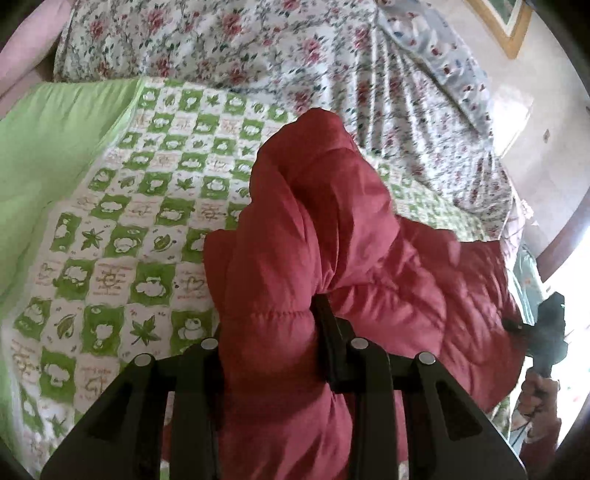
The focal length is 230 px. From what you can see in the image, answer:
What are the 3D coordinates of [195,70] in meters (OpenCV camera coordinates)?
(-0.161, -0.312, 0.306)

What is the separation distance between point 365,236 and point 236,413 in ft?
0.422

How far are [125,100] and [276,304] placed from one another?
1.408 ft

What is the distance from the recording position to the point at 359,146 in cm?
48.0

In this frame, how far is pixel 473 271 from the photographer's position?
20.3 centimetres

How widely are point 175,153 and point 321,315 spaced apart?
1.035 feet

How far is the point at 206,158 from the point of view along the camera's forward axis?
1.032 feet

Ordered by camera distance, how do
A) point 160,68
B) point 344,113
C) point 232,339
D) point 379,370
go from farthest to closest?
point 344,113
point 160,68
point 232,339
point 379,370

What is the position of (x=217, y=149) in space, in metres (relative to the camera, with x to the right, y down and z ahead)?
(-0.108, -0.148, 0.335)

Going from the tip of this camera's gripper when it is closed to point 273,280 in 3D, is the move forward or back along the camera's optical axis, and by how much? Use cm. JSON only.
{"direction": "back", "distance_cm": 3.1}

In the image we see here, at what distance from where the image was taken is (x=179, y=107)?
12.57 inches

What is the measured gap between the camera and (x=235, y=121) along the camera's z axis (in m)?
0.360

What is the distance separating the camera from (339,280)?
0.446ft

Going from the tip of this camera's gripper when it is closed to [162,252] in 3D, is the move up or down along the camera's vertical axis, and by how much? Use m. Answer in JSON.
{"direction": "up", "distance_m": 0.024}

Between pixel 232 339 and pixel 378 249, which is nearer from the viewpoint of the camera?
pixel 232 339

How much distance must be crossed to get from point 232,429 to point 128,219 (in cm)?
22.8

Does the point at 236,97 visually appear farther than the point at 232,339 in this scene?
Yes

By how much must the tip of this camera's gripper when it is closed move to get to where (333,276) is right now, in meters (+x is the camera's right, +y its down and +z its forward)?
(0.029, -0.014, 0.002)

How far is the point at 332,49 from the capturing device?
0.296m

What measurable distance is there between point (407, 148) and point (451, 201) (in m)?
0.339

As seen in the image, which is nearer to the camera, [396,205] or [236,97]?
[236,97]

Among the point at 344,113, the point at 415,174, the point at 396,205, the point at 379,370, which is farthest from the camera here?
the point at 415,174

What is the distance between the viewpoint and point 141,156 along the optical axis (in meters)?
0.270

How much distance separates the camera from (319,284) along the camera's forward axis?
4.87 inches

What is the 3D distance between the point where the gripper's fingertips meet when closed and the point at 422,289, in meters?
0.129

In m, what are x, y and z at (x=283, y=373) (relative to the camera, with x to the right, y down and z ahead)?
(0.000, 0.053, 0.080)

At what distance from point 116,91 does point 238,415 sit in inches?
19.41
